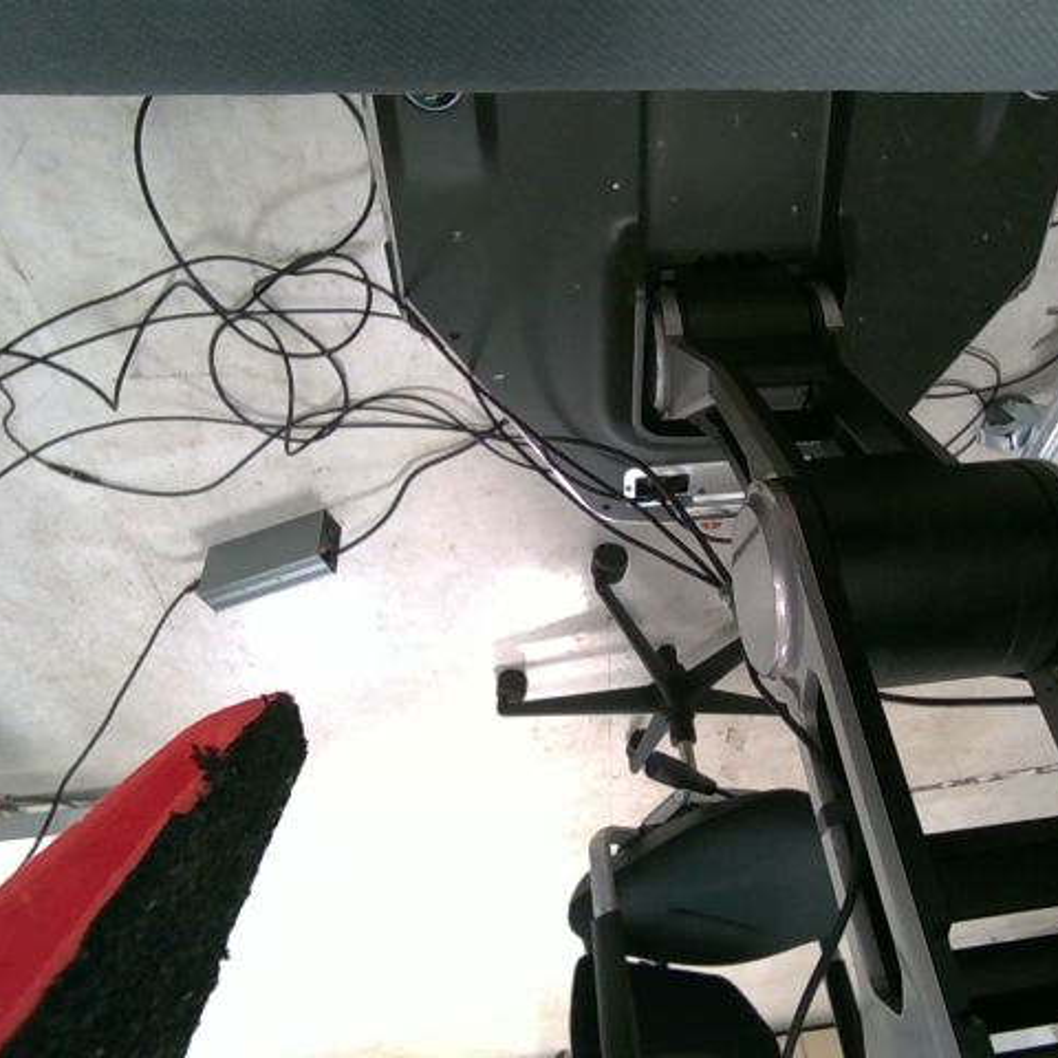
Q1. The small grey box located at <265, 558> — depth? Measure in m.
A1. 1.293 m

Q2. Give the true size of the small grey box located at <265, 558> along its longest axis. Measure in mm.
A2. 231 mm

